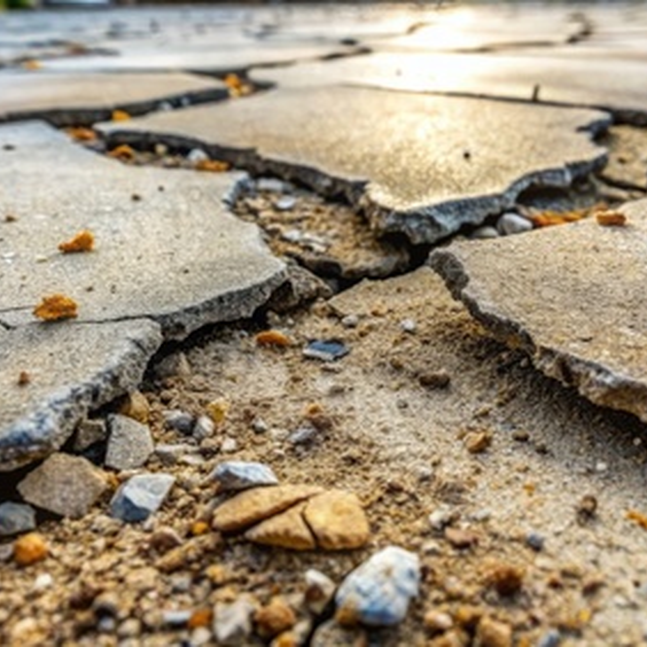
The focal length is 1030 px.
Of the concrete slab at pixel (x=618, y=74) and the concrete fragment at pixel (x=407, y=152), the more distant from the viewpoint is the concrete slab.
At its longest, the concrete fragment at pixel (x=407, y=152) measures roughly 40cm.
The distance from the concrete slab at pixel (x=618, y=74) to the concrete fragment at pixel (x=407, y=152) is 51cm.
